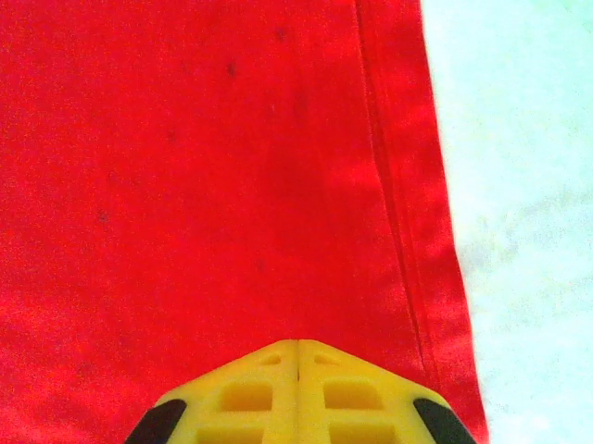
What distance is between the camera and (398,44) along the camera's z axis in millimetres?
107

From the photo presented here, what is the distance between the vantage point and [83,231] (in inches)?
5.15

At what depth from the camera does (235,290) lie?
0.431 ft

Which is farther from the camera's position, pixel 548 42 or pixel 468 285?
pixel 468 285

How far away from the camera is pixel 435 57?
4.21 inches

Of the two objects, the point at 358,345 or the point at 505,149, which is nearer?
the point at 505,149

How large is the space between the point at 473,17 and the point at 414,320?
3.84 inches

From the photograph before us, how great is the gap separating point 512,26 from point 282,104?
0.070 m

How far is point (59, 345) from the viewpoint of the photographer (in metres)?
0.145

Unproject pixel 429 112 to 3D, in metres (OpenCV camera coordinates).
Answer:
(0.042, -0.034, 0.111)

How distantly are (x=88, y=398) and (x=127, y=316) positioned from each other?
45mm

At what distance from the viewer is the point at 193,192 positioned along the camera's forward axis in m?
0.123

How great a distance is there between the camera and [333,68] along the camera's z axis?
0.110 meters

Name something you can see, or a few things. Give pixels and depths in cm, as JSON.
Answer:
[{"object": "stitched hem", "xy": [407, 203], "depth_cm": 11.8}]

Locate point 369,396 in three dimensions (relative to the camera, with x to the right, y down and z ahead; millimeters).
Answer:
(15, 33, 70)

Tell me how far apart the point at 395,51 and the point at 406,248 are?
62 mm

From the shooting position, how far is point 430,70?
0.355ft
